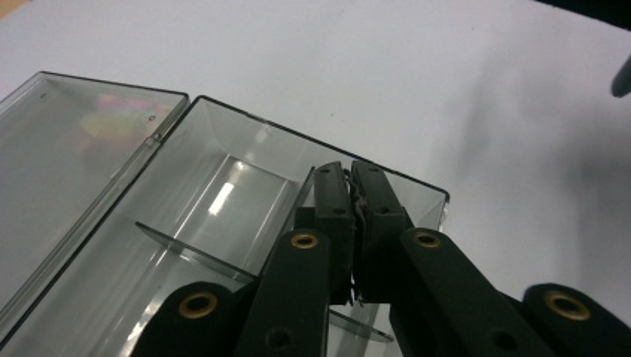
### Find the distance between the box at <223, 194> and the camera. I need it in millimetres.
Approximately 176 mm.

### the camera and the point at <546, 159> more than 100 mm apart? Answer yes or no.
Yes.

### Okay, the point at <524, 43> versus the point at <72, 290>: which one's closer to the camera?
The point at <72, 290>.

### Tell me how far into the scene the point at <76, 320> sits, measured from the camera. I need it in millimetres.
Approximately 131 mm.

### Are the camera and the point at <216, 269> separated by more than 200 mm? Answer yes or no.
No.

